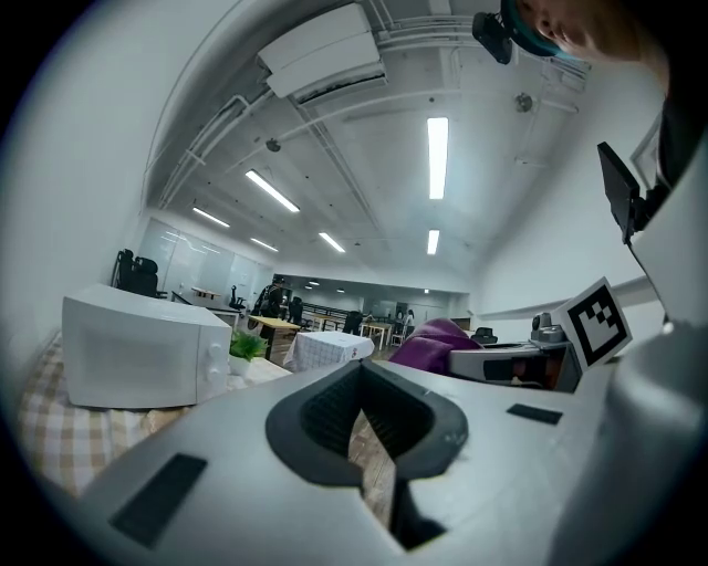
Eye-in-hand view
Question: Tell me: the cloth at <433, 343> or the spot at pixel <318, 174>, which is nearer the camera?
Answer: The cloth at <433, 343>

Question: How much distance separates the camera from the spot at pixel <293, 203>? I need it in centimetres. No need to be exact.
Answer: 295 cm

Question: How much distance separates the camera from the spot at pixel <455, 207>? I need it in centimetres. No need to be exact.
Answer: 290 cm

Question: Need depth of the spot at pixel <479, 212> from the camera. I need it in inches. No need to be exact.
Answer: 110 in

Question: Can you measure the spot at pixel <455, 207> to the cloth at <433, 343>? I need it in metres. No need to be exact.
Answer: 3.64 m

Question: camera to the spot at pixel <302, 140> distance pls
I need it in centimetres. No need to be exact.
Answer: 225 cm

